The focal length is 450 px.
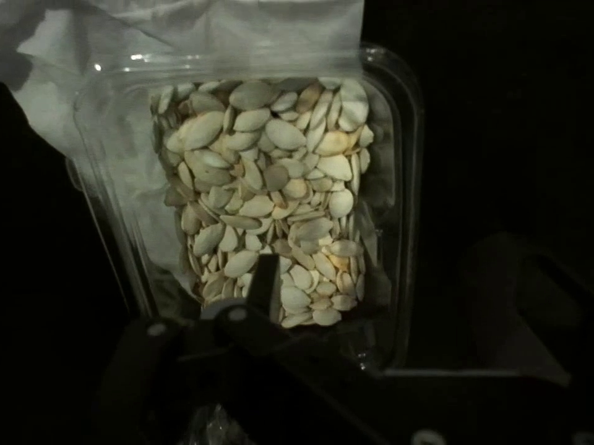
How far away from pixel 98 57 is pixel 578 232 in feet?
0.957

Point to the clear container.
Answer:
(408,203)

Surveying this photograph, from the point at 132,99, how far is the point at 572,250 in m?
0.277

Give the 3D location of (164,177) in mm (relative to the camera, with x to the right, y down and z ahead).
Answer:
(-69, -24, 238)

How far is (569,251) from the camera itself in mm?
289

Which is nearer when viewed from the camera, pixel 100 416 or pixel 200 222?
pixel 100 416

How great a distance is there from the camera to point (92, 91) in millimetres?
228

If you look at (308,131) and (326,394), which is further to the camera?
(308,131)

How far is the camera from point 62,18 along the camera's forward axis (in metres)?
0.207

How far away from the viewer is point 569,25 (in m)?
0.221

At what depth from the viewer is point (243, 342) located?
0.104 m

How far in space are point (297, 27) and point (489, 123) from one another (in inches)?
4.62

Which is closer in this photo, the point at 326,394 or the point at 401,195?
the point at 326,394

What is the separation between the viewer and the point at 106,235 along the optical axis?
28.0 cm

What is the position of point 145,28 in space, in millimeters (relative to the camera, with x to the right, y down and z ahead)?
(-67, -86, 204)

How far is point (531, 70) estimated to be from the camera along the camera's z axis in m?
0.232

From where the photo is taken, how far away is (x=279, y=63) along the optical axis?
0.212 metres

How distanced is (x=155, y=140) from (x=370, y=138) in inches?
4.02
